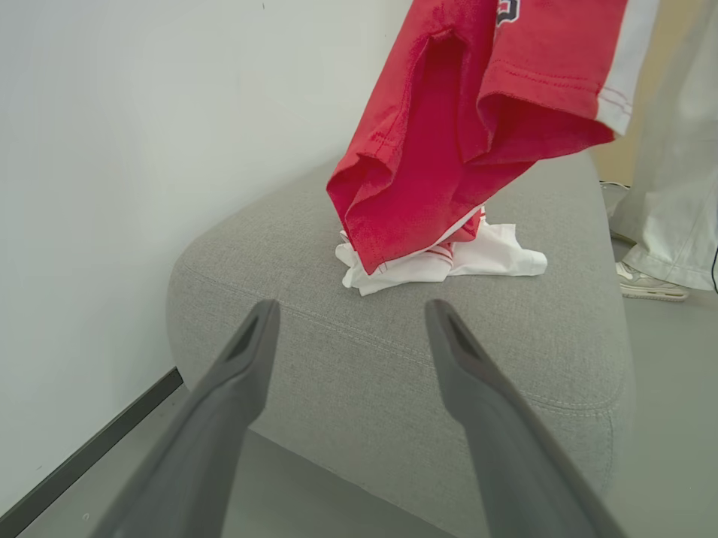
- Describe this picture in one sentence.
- Two dark gripper fingers point toward a grey padded seat beside a white wall, with red and white fabric lying on it and more red fabric held above.
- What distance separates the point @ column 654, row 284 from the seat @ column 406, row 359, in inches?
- 36.4 in.
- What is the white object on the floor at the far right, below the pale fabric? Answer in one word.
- Shoe
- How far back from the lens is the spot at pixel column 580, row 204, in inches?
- 22.7 in.
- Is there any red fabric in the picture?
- Yes, there is.
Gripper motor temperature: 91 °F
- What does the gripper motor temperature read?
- The gripper motor temperature reads 91 °F.
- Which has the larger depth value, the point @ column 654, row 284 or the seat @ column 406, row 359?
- The point @ column 654, row 284.
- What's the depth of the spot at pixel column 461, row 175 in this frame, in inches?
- 10.0 in.
